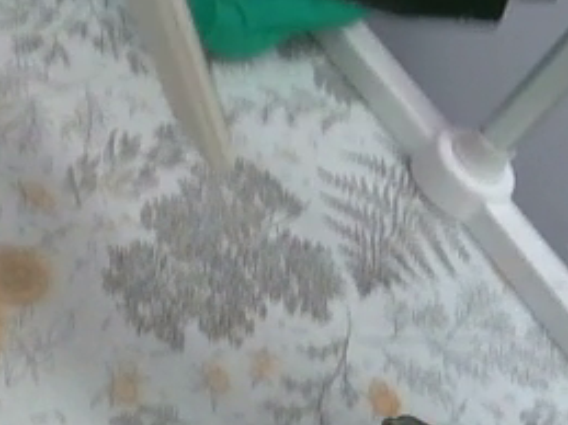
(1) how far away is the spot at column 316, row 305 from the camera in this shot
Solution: That's 48.0 centimetres.
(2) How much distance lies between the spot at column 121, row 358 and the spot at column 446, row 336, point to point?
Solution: Roughly 20.2 centimetres.
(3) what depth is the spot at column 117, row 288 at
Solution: The depth is 41.4 centimetres.
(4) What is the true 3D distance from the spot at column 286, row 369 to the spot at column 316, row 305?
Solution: Roughly 5.1 centimetres.
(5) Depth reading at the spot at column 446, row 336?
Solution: I'd estimate 52.1 centimetres.
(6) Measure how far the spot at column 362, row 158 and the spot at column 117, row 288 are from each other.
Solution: Around 22.4 centimetres.
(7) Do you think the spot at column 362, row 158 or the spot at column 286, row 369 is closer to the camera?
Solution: The spot at column 286, row 369 is the nearer one.
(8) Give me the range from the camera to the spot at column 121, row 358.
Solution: It's 39.0 centimetres away.
